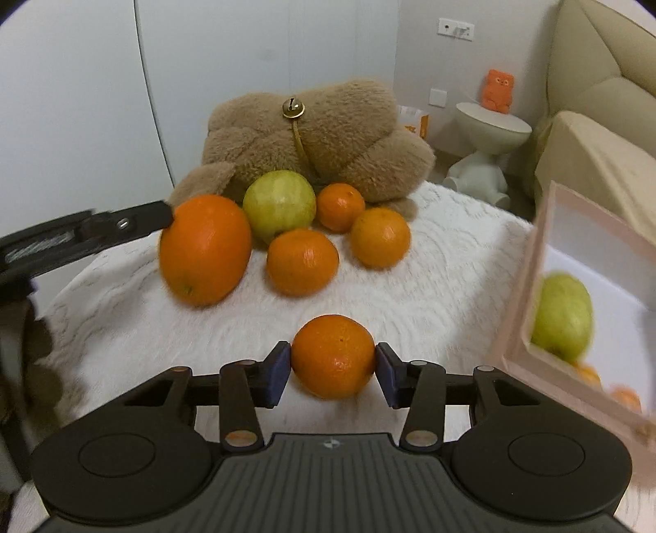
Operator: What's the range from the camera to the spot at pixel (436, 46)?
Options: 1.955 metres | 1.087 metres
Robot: 1.087 metres
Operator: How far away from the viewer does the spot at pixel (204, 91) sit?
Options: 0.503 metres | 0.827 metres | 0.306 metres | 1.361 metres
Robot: 0.503 metres
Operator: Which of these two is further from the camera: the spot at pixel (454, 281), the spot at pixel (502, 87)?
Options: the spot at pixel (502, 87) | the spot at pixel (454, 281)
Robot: the spot at pixel (502, 87)
